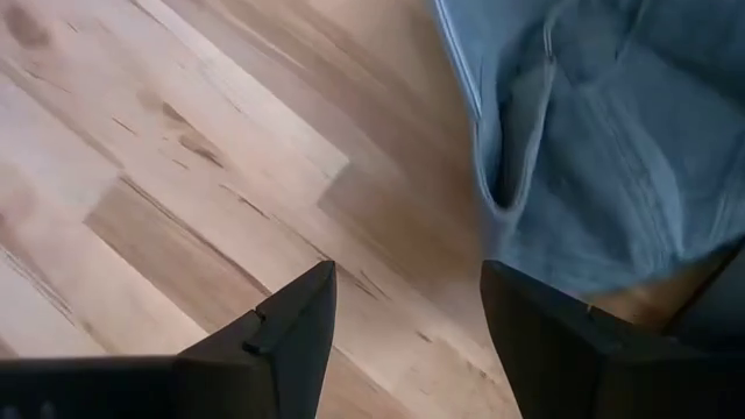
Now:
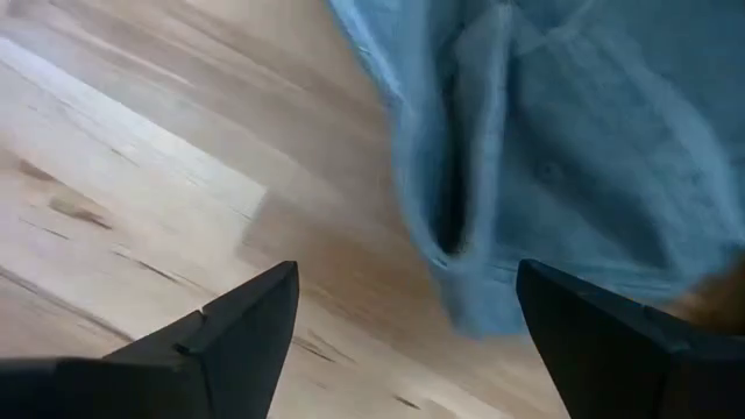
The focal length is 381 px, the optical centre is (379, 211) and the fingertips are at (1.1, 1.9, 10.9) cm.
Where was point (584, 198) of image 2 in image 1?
[582, 206]
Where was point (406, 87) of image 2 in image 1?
[484, 111]
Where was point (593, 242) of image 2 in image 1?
[580, 239]
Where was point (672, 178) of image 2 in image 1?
[642, 204]
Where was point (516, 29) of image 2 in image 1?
[555, 82]
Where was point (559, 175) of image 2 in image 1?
[566, 188]
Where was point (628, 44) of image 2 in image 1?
[629, 104]
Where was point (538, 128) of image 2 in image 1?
[560, 151]
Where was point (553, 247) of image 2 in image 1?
[552, 238]
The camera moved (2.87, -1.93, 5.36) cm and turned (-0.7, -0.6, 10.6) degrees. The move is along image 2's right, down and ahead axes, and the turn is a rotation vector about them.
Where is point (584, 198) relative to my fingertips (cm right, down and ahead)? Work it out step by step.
Same point in image 1: (582, 206)
Lens distortion: small
Corrected for the turn = (582, 206) rotated by (0.7, 0.6, -10.6) degrees = (582, 163)
Shift in y = 163 - 198 = -35 px
Pixels from centre = 163 - 211 = -48 px
Depth = (focal length × move down - pixels from centre × move ahead) / shift = (381 × (-1.93) - (-48) × 5.36) / (-35) = (-735.33 - (-257.28)) / (-35) = -478.05 / (-35) = 13.7 cm
Right of the camera = (x - centre x) × depth / focal length = (584 - 379) × 13.7 / 381 = 7.4 cm
Down from the camera = (y - centre y) × depth / focal length = (198 - 211) × 13.7 / 381 = -0.5 cm
From the fingertips = (right, down, depth) - fingertips = (7.4, -0.5, 13.7) - (1.1, 1.9, 10.9) = (6.3, -2.4, 2.8) cm
Is that point where the fingertips would close? no
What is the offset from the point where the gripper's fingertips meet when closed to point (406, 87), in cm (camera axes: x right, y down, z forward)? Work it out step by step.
Same point in image 1: (484, 111)
Lens distortion: small
Corrected for the turn = (484, 111) rotated by (0.7, 0.6, -10.6) degrees = (468, 88)
Shift in x = 468 - 406 = 62 px
Pixels from centre = 468 - 379 = 89 px
Depth = (focal length × move right - pixels from centre × move ahead) / shift = (381 × 2.87 - 89 × 5.36) / 62 = (1093.47 - 477.04) / 62 = 616.43 / 62 = 9.9 cm
Right of the camera = (x - centre x) × depth / focal length = (406 - 379) × 9.9 / 381 = 0.7 cm
Down from the camera = (y - centre y) × depth / focal length = (87 - 211) × 9.9 / 381 = -3.2 cm
From the fingertips = (right, down, depth) - fingertips = (0.7, -3.2, 9.9) - (1.1, 1.9, 10.9) = (-0.4, -5.1, -1.0) cm
Is that point where the fingertips would close? no
